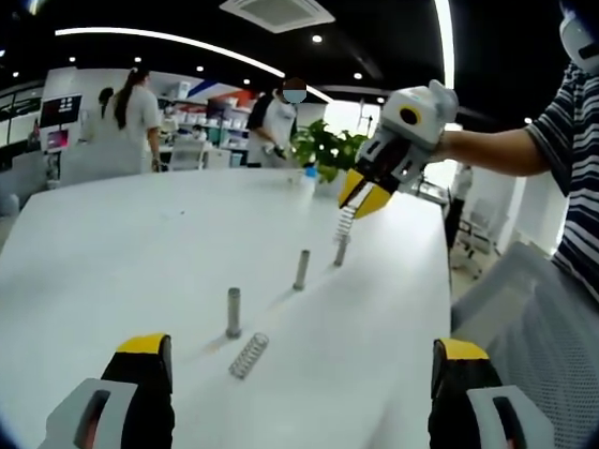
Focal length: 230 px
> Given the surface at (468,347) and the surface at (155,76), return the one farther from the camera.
surface at (155,76)
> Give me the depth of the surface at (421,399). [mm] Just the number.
148
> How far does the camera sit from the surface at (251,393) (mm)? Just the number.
147
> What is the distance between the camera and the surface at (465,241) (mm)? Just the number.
2918
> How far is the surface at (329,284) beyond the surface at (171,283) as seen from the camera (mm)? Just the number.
73
